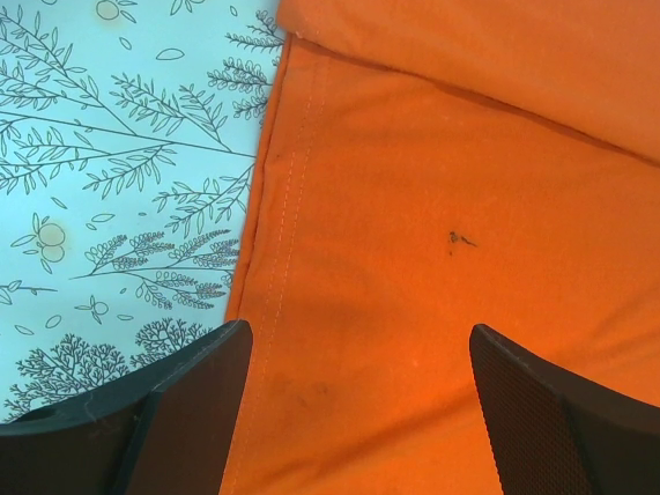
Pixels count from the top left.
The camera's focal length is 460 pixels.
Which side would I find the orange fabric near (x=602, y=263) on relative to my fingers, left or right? Right.
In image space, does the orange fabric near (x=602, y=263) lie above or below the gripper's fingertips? Above.
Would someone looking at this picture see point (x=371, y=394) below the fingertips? Yes.
